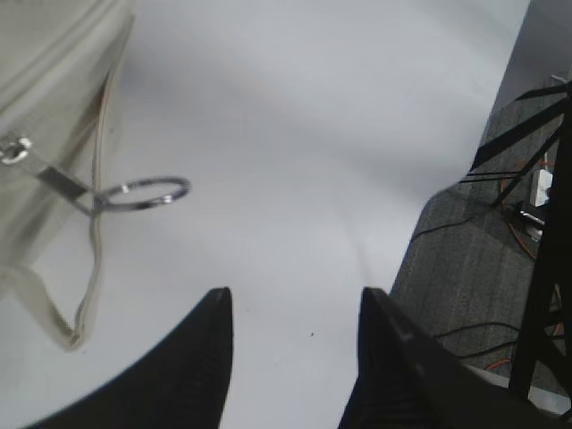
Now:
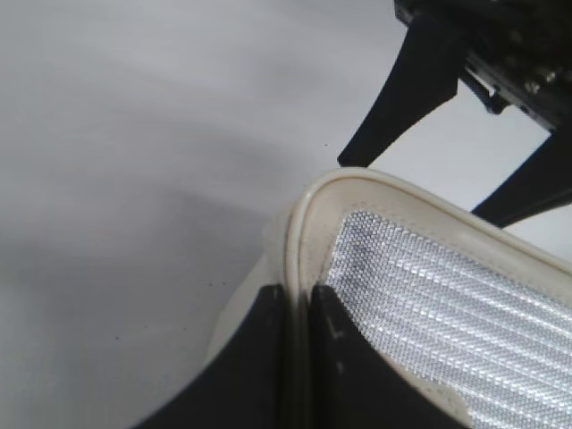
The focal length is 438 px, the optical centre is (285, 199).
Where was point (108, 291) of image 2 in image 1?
out of view
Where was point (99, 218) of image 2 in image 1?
out of view
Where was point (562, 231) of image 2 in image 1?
[335, 59]
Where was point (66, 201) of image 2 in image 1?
out of view
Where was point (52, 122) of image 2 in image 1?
out of view
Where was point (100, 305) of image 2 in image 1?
out of view
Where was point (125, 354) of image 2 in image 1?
out of view
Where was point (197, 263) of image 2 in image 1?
out of view
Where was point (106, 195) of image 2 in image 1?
out of view
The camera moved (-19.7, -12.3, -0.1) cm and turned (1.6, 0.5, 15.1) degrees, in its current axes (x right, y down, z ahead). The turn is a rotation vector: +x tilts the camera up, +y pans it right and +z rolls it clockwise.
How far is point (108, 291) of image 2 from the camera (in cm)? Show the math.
In image 1: out of view, so can't triangulate
Estimated depth: about 23.3 cm
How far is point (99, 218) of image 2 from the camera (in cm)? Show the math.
In image 1: out of view, so can't triangulate
Estimated depth: about 24.8 cm
